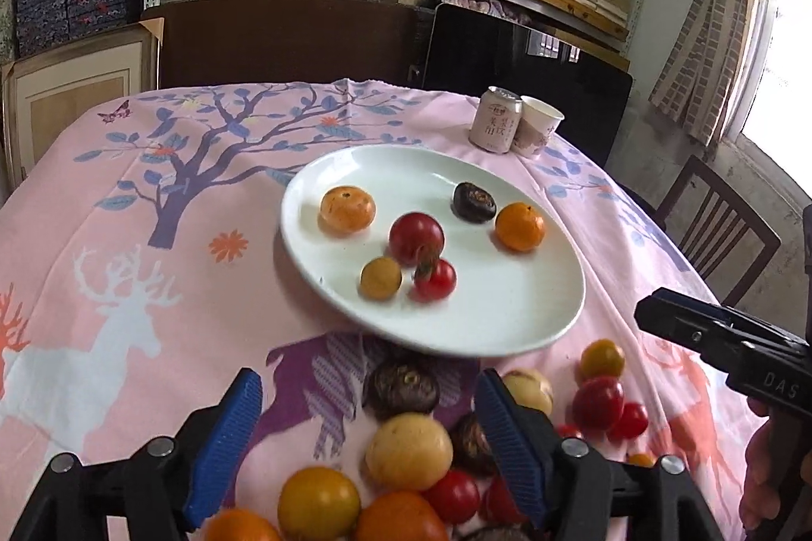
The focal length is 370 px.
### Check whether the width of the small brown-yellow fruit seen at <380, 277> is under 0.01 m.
no

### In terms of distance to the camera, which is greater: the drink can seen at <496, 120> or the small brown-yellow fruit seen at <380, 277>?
the drink can

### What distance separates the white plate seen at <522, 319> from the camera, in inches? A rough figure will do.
10 in

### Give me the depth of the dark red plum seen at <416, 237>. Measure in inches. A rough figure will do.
10 in

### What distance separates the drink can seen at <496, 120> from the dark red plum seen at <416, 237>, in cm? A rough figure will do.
32 cm

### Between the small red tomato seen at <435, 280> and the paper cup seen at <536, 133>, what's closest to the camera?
the small red tomato

